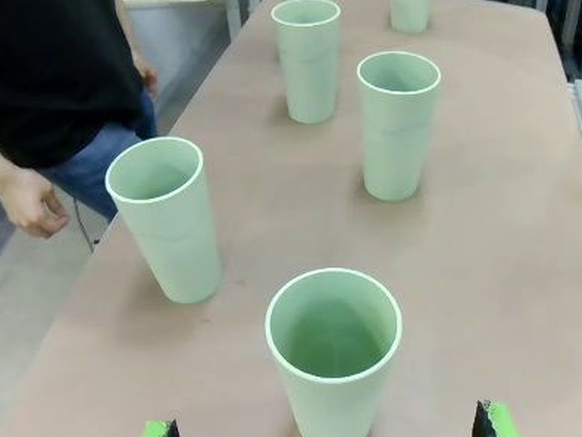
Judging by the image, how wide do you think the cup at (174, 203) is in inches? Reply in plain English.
Around 3.0 inches across.

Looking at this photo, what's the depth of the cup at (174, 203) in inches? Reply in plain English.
Depth: 17.3 inches.

